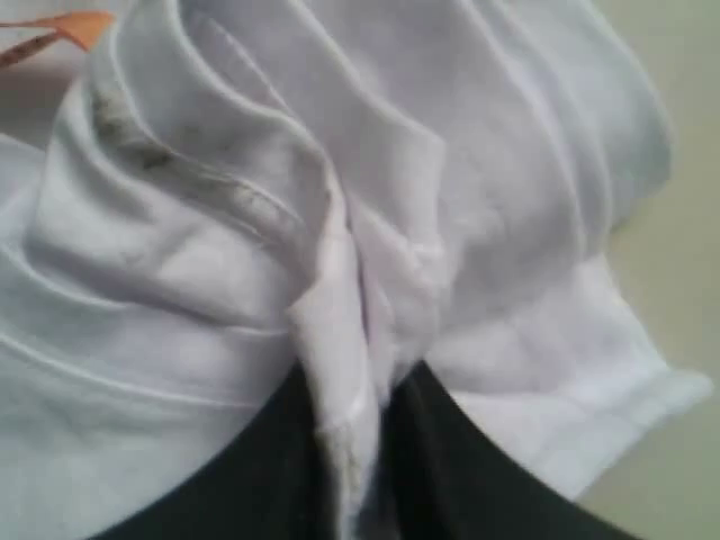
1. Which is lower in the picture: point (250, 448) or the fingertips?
Point (250, 448) is lower in the picture.
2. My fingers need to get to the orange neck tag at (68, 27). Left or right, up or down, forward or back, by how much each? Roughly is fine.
7 cm to the left, 7 cm up and 5 cm forward in the hand's frame.
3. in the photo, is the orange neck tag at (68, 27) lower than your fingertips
No.
